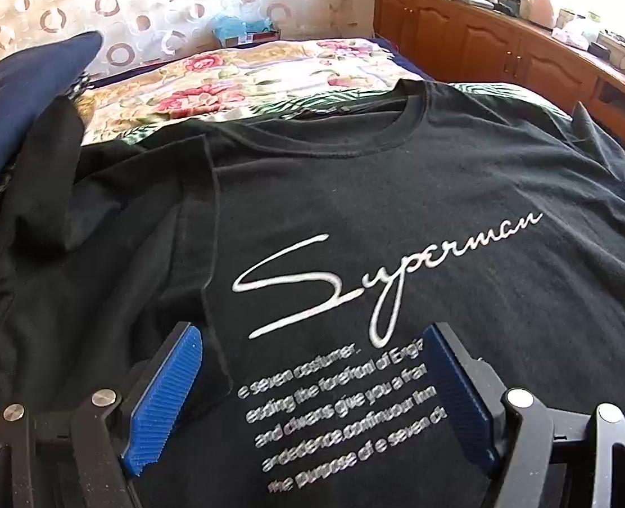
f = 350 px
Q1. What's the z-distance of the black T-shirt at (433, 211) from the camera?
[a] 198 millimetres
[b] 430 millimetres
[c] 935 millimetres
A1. [a] 198 millimetres

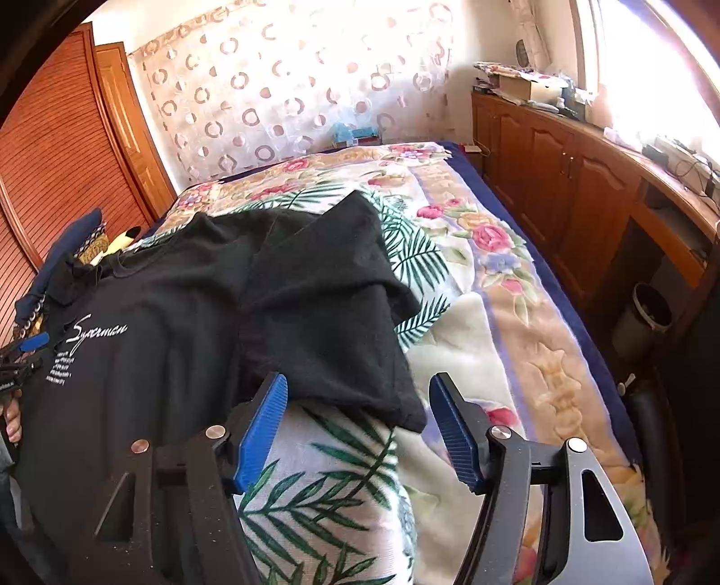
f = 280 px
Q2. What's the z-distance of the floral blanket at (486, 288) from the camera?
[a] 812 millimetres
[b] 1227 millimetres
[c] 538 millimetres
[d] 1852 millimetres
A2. [c] 538 millimetres

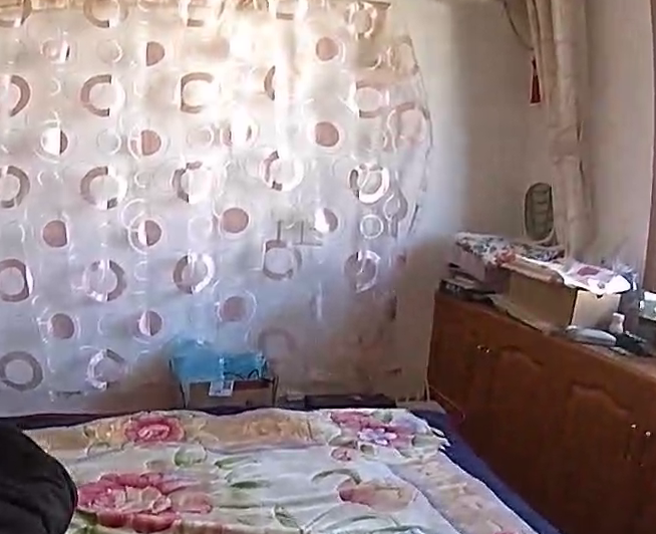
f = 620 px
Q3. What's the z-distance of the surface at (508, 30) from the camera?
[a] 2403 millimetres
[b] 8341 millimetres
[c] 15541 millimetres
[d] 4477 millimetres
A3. [a] 2403 millimetres

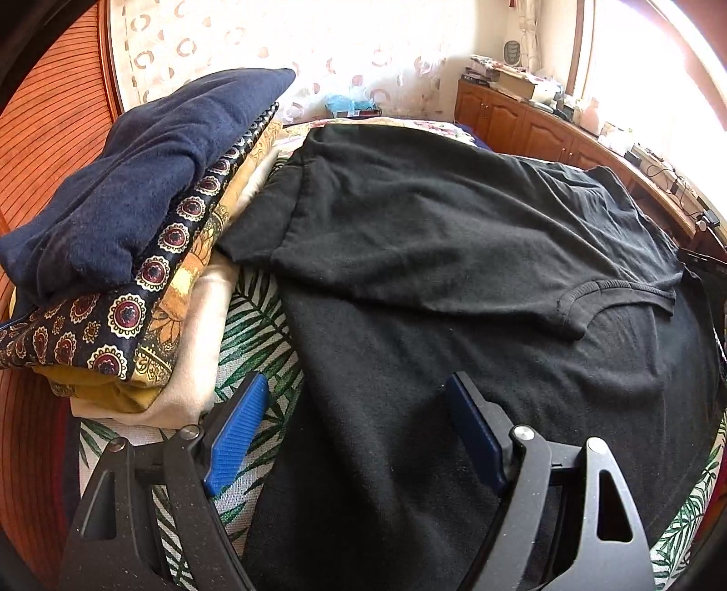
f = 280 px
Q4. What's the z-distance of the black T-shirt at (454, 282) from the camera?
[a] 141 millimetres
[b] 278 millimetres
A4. [a] 141 millimetres

